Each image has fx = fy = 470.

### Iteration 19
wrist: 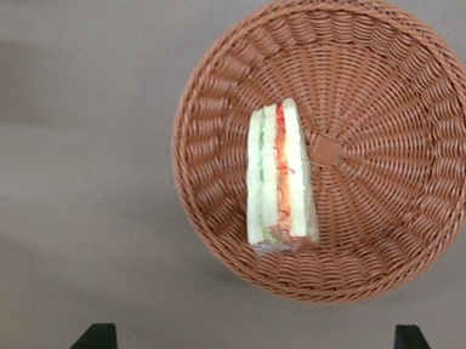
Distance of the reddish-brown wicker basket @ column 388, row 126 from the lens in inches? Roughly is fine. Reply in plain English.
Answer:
Looks like 18 in.
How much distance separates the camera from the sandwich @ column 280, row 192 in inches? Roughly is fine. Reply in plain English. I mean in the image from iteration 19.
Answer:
16 in.

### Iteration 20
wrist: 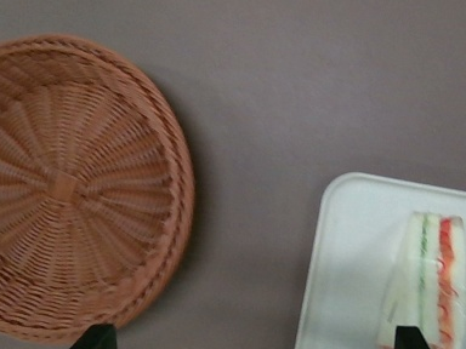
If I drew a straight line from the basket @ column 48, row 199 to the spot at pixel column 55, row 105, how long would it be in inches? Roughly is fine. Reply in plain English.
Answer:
About 4 in, straight-line.
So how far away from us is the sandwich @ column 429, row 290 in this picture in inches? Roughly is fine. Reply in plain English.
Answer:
It's roughly 15 in from the lens.
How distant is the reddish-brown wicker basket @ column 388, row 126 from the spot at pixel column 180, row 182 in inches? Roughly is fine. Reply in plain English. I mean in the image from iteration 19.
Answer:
Just about 8 in.
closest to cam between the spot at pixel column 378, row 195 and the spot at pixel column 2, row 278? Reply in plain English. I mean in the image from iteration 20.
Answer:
It looks like the spot at pixel column 378, row 195 is nearer.
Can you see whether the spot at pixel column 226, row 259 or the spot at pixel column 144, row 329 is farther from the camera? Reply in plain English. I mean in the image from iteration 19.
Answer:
The spot at pixel column 144, row 329 is deeper.
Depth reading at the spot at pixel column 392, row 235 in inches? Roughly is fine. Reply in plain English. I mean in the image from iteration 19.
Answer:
19 in from the camera.
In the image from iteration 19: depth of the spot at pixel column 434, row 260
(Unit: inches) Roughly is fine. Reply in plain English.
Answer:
Depth: 19 in.
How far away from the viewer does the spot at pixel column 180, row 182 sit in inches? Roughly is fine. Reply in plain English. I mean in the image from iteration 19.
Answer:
Maybe 18 in.
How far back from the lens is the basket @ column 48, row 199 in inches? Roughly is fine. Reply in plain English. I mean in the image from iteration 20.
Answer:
Its depth is about 20 in.
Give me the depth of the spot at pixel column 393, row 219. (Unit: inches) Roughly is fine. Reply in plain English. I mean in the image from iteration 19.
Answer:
Looks like 19 in.
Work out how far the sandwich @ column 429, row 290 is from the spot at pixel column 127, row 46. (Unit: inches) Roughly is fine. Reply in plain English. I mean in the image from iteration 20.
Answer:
It's about 15 in.
